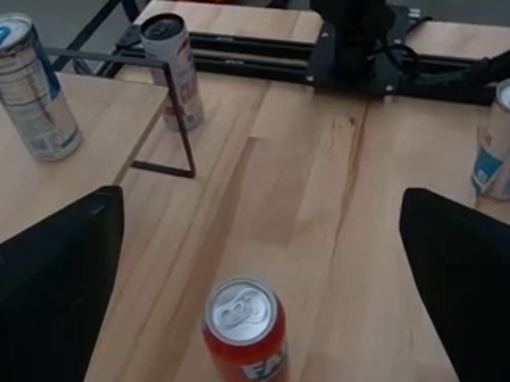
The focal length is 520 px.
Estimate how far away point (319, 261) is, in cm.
54.4
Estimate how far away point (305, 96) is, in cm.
73.6
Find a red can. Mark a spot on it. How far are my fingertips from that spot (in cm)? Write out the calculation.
Where the fingertips would meet: pixel (267, 214), depth: about 11.0 cm
Red can: pixel (243, 320), depth: about 38.1 cm
Forward = object depth - fingertip depth = 38.1 - 11.0 = 27.1 cm
Right of the fingertips: about 0.7 cm
Down from the fingertips: about 12.6 cm
Total distance = sqrt(forward^2 + right^2 + down^2) = sqrt(27.1^2 + 0.7^2 + 12.6^2) = 29.9 cm
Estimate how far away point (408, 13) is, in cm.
81.5
